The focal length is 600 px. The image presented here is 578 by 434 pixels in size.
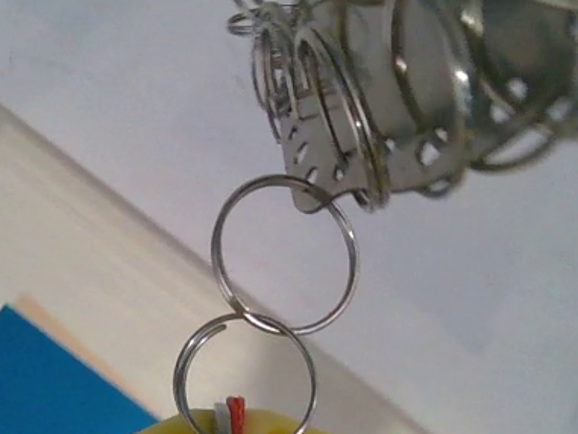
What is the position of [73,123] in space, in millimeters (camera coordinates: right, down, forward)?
(-173, -75, 462)

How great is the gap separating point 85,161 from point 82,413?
21.3cm

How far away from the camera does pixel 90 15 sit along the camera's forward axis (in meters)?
0.35

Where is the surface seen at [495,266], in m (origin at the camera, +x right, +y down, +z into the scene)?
(0.114, 0.028, 0.347)

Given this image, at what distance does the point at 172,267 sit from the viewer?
1.814ft

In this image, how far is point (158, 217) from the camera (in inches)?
20.18

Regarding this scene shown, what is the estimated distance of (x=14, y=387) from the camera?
46.4cm

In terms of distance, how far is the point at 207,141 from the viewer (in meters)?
0.39

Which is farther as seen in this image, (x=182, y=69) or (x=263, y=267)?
(x=263, y=267)

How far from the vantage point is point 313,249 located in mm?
428

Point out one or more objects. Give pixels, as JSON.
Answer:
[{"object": "small ring", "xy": [245, 383]}, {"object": "keyring", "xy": [463, 87]}]

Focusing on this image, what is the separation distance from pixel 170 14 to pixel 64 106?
0.17 m

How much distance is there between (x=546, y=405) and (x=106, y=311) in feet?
1.15

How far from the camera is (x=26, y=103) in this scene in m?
0.48

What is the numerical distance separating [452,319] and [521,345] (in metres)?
0.04

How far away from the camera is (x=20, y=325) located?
1.580 ft

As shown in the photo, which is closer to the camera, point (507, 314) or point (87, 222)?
point (507, 314)

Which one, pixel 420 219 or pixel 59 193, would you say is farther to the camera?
pixel 59 193
